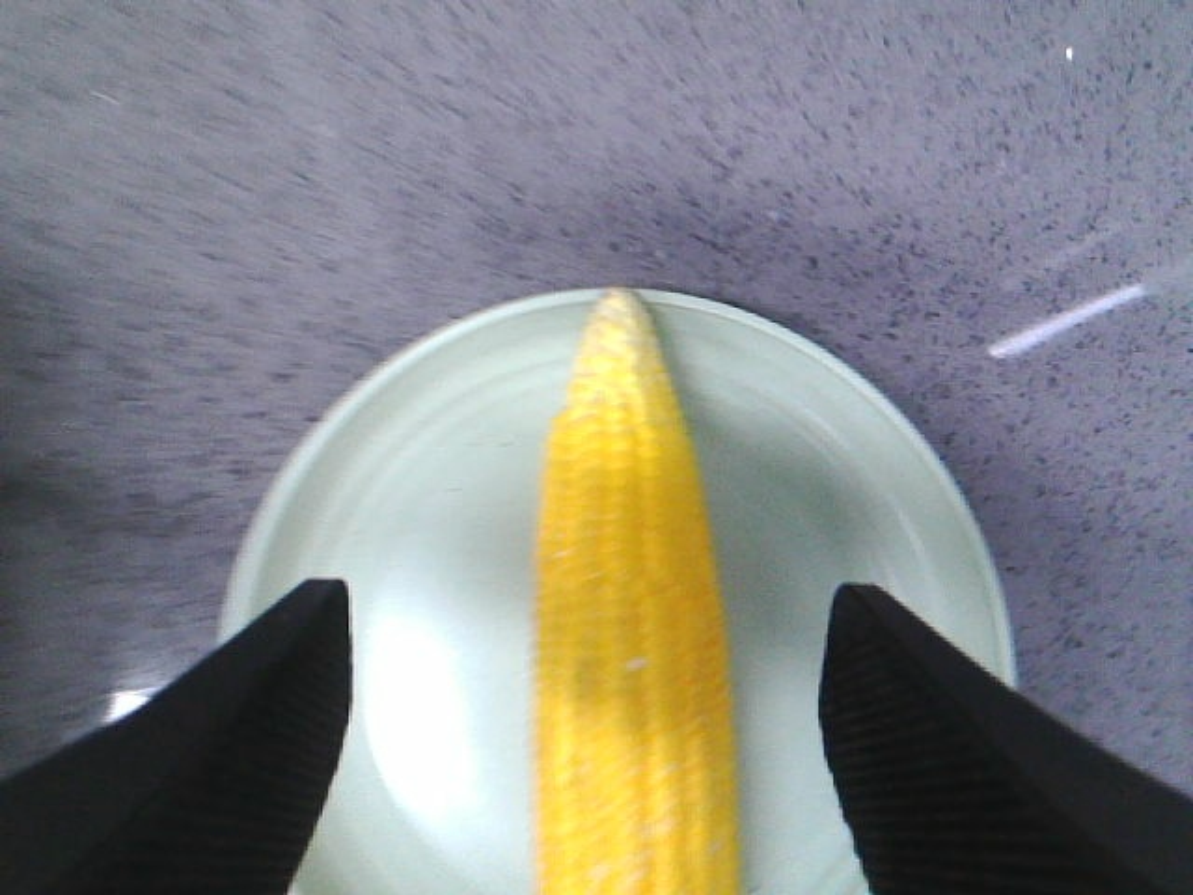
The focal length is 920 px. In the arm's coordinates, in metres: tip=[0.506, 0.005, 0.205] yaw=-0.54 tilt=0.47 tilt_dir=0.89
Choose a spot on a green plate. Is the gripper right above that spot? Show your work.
Green plate: pixel (403, 498)
Where the gripper would land: (564, 584)
Error right in the picture ≈ -0.041 m
Error up in the picture ≈ 0.018 m
Picture right, in the arm's axes = (cos(yaw), sin(yaw)) = (cos(-0.54), sin(-0.54)) = (0.858, -0.514)
Picture up, in the arm's axes = (-sin(yaw), cos(yaw)) = (0.514, 0.858)
Move = error right * picture right + error up * picture up = -0.041 * (0.858, -0.514) + 0.018 * (0.514, 0.858) = (-0.026, 0.037) m
Target = tip + move = (0.506, 0.005) + (-0.026, 0.037) = (0.480, 0.042) m
Distance to move = sqrt((-0.026)^2 + 0.037^2) = 0.045 m
Lined up (within 0.02 m)? 0.045 >= 0.02, so no
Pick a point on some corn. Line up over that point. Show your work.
Corn: pixel (636, 797)
Where the gripper would land: (564, 584)
Error right in the picture ≈ 0.017 m
Error up in the picture ≈ -0.046 m
Picture right, in the arm's axes = (cos(yaw), sin(yaw)) = (cos(-0.54), sin(-0.54)) = (0.858, -0.514)
Picture up, in the arm's axes = (-sin(yaw), cos(yaw)) = (0.514, 0.858)
Move = error right * picture right + error up * picture up = 0.017 * (0.858, -0.514) + (-0.046) * (0.514, 0.858) = (-0.009, -0.048) m
Target = tip + move = (0.506, 0.005) + (-0.009, -0.048) = (0.497, -0.043) m
Distance to move = sqrt((-0.009)^2 + (-0.048)^2) = 0.049 m
Lined up before moving (within 0.02 m)? 0.049 >= 0.02, so no
